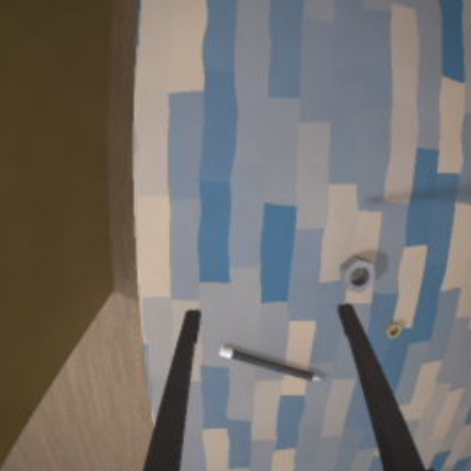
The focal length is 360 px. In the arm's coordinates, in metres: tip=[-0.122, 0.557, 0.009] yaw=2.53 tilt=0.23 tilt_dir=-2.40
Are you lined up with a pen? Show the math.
Pen: at (269, 364)
Spot straight below the gripper: (253, 247)
Error right in the picture ≈ 0.010 m
Error up in the picture ≈ -0.105 m
Picture right, in the arm's axes = (cos(yaw), sin(yaw)) = (cos(2.53), sin(2.53)) = (-0.819, 0.574)
Picture up, in the arm's axes = (-sin(yaw), cos(yaw)) = (-0.574, -0.819)
Move = error right * picture right + error up * picture up = 0.010 * (-0.819, 0.574) + (-0.105) * (-0.574, -0.819) = (0.052, 0.092) m
Target = tip + move = (-0.122, 0.557) + (0.052, 0.092) = (-0.070, 0.649) m
Distance to move = sqrt(0.052^2 + 0.092^2) = 0.106 m
Lined up (within 0.02 m)? 0.106 >= 0.02, so no
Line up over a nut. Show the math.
Nut: at (362, 279)
Spot straight below the gripper: (253, 247)
Error right in the picture ≈ 0.089 m
Error up in the picture ≈ -0.031 m
Picture right, in the arm's axes = (cos(yaw), sin(yaw)) = (cos(2.53), sin(2.53)) = (-0.819, 0.574)
Picture up, in the arm's axes = (-sin(yaw), cos(yaw)) = (-0.574, -0.819)
Move = error right * picture right + error up * picture up = 0.089 * (-0.819, 0.574) + (-0.031) * (-0.574, -0.819) = (-0.055, 0.076) m
Target = tip + move = (-0.122, 0.557) + (-0.055, 0.076) = (-0.177, 0.633) m
Distance to move = sqrt((-0.055)^2 + 0.076^2) = 0.094 m
Already lined up (within 0.02 m)? 0.094 >= 0.02, so no
